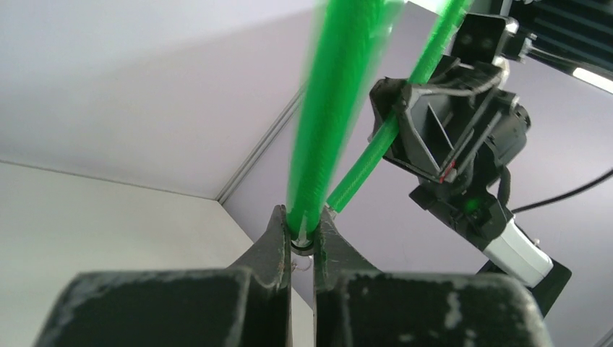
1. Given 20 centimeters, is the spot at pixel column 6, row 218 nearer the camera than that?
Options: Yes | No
No
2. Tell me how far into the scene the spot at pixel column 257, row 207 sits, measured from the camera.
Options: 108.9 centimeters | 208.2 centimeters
108.9 centimeters
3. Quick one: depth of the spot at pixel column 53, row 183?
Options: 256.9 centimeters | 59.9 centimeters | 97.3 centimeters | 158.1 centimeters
59.9 centimeters
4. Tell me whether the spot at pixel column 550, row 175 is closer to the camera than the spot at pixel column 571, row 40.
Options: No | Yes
Yes
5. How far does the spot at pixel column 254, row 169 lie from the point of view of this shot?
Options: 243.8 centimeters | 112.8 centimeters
112.8 centimeters
